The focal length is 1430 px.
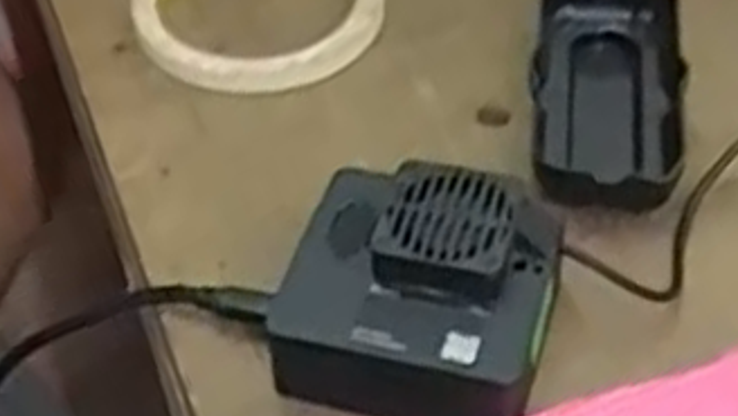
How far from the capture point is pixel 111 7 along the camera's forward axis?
0.576 metres

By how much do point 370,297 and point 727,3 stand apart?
8.83 inches

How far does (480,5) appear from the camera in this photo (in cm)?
56.6

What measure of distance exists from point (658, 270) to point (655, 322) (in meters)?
0.022

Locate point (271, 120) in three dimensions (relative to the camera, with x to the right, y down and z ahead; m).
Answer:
(-0.036, -0.032, 0.524)

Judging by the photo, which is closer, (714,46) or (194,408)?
(194,408)

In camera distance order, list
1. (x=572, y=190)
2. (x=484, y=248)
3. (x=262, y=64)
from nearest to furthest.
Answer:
(x=484, y=248)
(x=572, y=190)
(x=262, y=64)

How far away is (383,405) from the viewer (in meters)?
0.424

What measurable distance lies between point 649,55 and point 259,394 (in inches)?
7.88

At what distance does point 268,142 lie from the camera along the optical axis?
1.697ft

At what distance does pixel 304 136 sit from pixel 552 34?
0.331ft

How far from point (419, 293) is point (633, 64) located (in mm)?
167

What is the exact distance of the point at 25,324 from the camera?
3.427 feet

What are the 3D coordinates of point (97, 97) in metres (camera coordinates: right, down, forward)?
(-0.103, -0.042, 0.542)

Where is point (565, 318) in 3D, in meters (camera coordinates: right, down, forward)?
(0.063, 0.035, 0.458)

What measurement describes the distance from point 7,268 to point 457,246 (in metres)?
0.598

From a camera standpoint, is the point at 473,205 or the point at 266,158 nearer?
the point at 473,205

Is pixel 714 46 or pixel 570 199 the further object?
pixel 714 46

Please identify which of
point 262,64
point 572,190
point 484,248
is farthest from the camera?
point 262,64

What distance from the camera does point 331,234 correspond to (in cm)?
44.4

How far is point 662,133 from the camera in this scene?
1.682 ft

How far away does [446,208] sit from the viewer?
43.4 centimetres

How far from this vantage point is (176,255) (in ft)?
1.562
